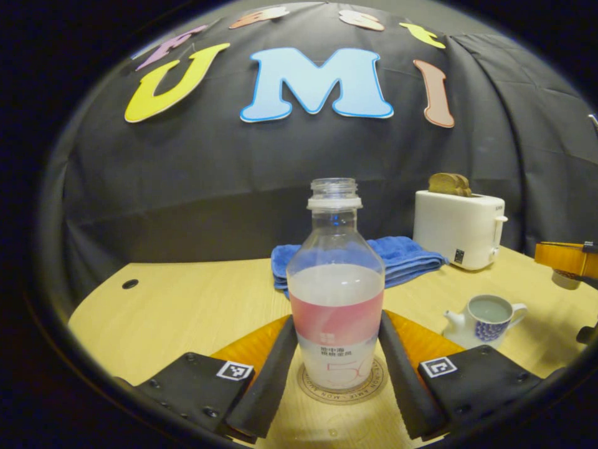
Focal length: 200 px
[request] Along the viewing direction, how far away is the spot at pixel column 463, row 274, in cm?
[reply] 29.0 centimeters
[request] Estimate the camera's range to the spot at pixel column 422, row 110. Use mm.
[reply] 385 millimeters
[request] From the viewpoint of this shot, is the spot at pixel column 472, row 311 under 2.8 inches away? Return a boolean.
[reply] false
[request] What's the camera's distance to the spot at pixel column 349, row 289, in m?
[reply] 0.093 meters
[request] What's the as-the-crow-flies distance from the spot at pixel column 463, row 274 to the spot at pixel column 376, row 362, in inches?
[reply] 11.5 inches
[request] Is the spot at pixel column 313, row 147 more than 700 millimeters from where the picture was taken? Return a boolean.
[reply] false
